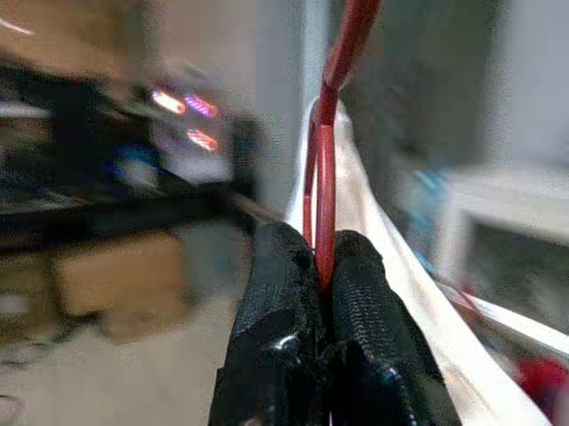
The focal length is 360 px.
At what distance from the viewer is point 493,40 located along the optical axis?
0.910 metres

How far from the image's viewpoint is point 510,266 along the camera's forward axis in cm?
82.5

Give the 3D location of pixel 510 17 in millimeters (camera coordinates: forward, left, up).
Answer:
(867, -546, 463)

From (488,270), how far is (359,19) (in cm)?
93.9

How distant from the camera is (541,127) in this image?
0.853m

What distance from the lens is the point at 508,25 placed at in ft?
2.850

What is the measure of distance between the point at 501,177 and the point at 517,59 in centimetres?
29.3

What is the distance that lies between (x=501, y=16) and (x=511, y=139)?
30.2cm

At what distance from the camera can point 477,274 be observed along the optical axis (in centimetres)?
87.9

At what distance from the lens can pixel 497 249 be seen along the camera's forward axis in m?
0.829

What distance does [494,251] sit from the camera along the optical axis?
833 millimetres

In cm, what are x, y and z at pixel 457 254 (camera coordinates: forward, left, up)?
(86.9, -41.8, -11.1)

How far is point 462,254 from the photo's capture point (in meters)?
0.869

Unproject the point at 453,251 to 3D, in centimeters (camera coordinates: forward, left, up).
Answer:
(86.7, -40.9, -10.4)

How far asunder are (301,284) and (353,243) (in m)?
0.021

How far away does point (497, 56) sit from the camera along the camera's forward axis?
90.4 cm
